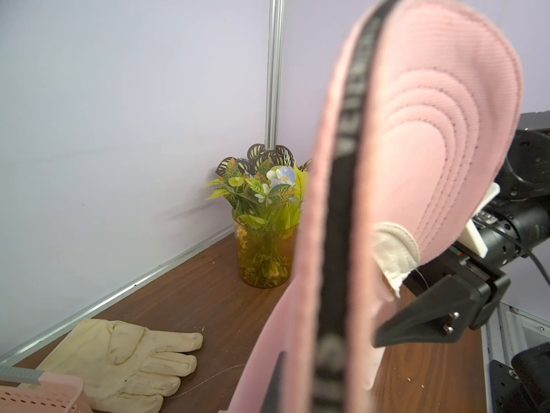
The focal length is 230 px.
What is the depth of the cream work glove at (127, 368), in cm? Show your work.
True size ≈ 22.4 cm
Endpoints: (47, 356), (178, 376)
Size in the image = √((178 - 47)² + (376 - 356)²) = 133 px
Depth = focal length × true size / size in the image = 230 × 22.4 / 133 = 38.7 cm
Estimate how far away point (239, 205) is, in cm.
50.3
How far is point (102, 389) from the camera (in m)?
0.359
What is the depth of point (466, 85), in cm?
10.1
